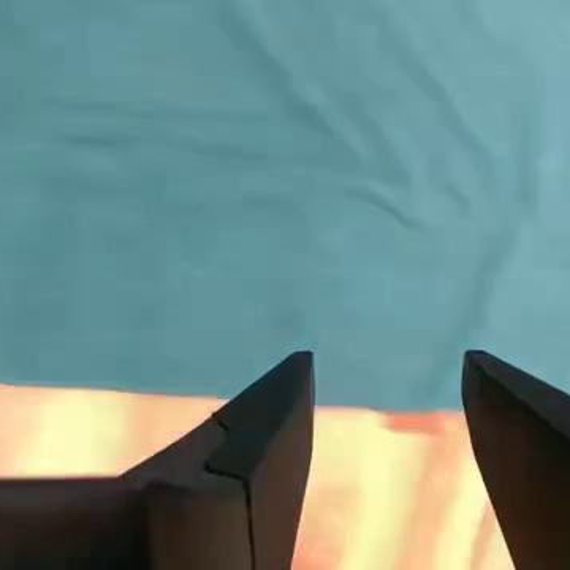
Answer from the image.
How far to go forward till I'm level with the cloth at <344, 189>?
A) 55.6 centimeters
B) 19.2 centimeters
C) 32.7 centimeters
B
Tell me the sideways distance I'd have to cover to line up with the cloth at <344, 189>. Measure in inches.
Left: 0.5 inches.
